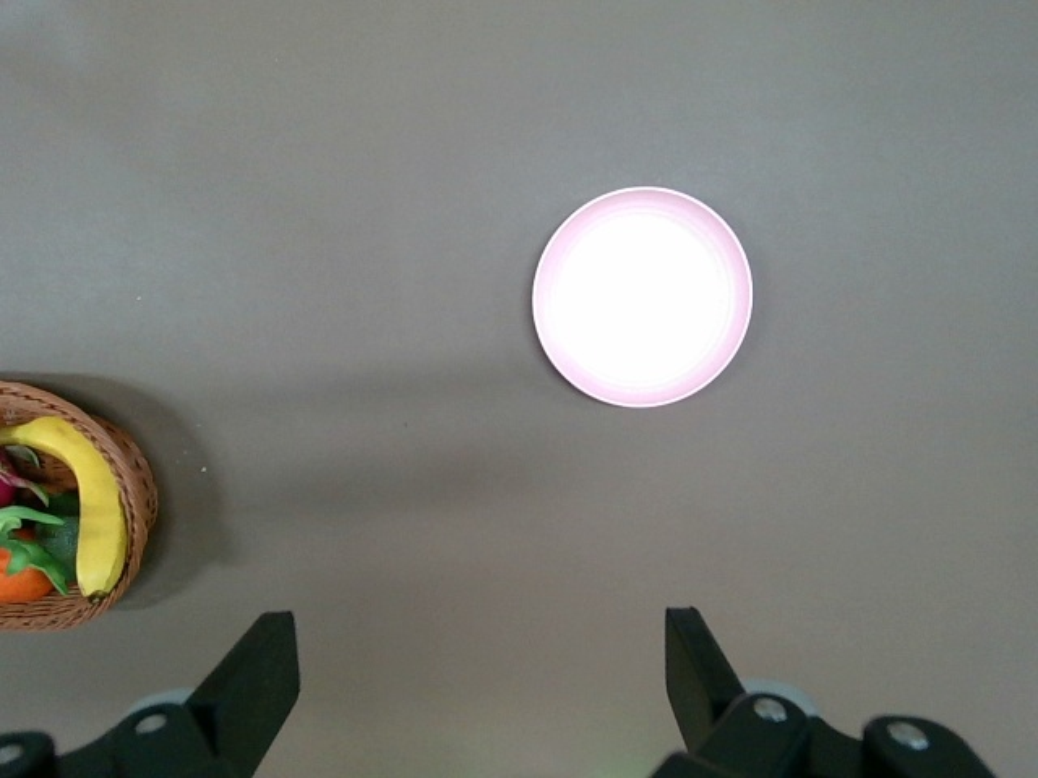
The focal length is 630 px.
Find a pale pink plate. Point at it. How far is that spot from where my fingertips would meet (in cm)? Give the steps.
Where the fingertips would meet: pixel (481, 619), depth ≈ 16.4 cm
Pale pink plate: pixel (643, 297), depth ≈ 58.5 cm
Ahead = object depth − fingertip depth = 58.5 − 16.4 = 42.1 cm
Right of the fingertips ≈ 12.2 cm
Down from the fingertips ≈ -14.8 cm
Distance = √(ahead² + right² + down²) = √(42.1² + 12.2² + (-14.8)²) = 46.3 cm
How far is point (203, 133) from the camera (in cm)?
58.2
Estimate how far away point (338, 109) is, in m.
0.57
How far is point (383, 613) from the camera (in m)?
0.66
